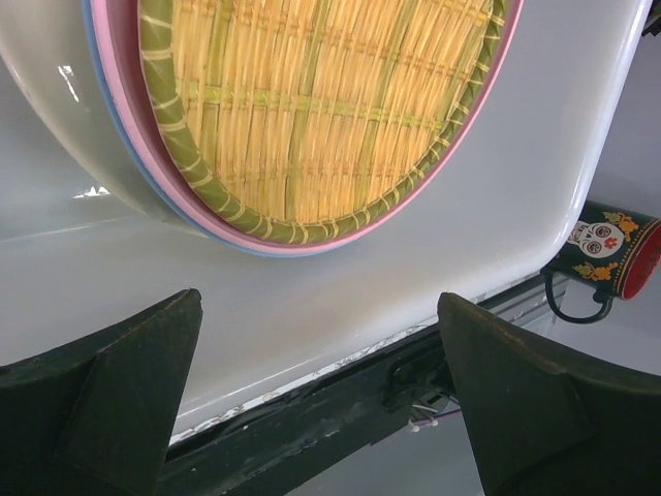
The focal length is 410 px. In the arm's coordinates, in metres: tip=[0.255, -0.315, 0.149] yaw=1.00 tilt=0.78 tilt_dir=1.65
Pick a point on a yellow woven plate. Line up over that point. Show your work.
Yellow woven plate: pixel (306, 113)
Spot straight below the gripper: (260, 260)
Offset right in the picture ≈ 0.028 m
Offset up in the picture ≈ 0.061 m
Picture right, in the arm's axes = (cos(yaw), sin(yaw)) = (cos(1.00), sin(1.00)) = (0.540, 0.841)
Picture up, in the arm's axes = (-sin(yaw), cos(yaw)) = (-0.841, 0.540)
Move = offset right × picture right + offset up × picture up = 0.028 × (0.540, 0.841) + 0.061 × (-0.841, 0.540) = (-0.036, 0.056) m
Target = tip + move = (0.255, -0.315) + (-0.036, 0.056) = (0.219, -0.259) m
Length of the move = √((-0.036)² + 0.056²) = 0.067 m
Already lined up (within 0.02 m)? 0.067 ≥ 0.02, so no
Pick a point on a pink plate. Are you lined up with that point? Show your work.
Pink plate: pixel (134, 102)
Spot straight below the gripper: (260, 260)
Offset right in the picture ≈ -0.043 m
Offset up in the picture ≈ 0.070 m
Picture right, in the arm's axes = (cos(yaw), sin(yaw)) = (cos(1.00), sin(1.00)) = (0.540, 0.841)
Picture up, in the arm's axes = (-sin(yaw), cos(yaw)) = (-0.841, 0.540)
Move = offset right × picture right + offset up × picture up = -0.043 × (0.540, 0.841) + 0.070 × (-0.841, 0.540) = (-0.082, 0.002) m
Target = tip + move = (0.255, -0.315) + (-0.082, 0.002) = (0.173, -0.313) m
Length of the move = √((-0.082)² + 0.002²) = 0.082 m
Lined up (within 0.02 m)? 0.082 ≥ 0.02, so no
